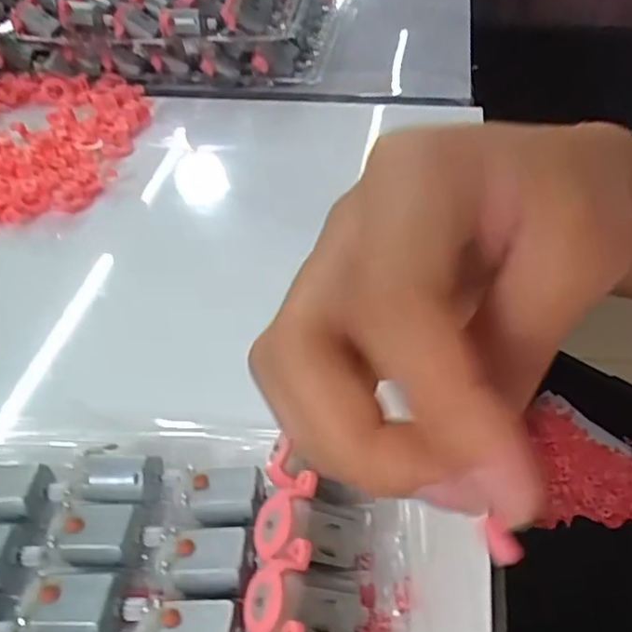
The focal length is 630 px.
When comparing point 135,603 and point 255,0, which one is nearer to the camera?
point 135,603

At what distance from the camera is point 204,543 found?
0.599 feet

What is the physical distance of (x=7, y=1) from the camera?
50.6 centimetres

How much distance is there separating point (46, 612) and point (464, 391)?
0.139 meters

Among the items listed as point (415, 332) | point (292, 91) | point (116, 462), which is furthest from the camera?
point (292, 91)

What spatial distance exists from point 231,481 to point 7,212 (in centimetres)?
22.3

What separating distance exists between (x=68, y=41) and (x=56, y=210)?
0.583 feet

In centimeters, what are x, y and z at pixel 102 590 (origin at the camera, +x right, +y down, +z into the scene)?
(-5.9, 7.7, 17.4)

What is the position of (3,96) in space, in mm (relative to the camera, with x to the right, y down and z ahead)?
(-210, -147, 452)

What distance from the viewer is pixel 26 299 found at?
0.364 meters

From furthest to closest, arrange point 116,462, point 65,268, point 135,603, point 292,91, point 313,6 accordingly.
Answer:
1. point 313,6
2. point 292,91
3. point 65,268
4. point 116,462
5. point 135,603

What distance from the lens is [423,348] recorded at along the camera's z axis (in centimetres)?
11.0

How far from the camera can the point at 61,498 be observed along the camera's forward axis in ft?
0.681

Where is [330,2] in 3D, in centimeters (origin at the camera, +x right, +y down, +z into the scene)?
(1.6, -29.4, 61.2)

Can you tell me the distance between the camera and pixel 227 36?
440mm

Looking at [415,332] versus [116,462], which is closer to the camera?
[415,332]

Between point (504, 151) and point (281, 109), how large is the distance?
0.326 meters

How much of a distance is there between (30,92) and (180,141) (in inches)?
3.99

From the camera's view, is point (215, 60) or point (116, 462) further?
point (215, 60)

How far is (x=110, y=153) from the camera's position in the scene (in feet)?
1.285

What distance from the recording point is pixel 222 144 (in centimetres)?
47.7

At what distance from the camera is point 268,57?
0.455 meters

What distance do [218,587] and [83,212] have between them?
0.253 meters
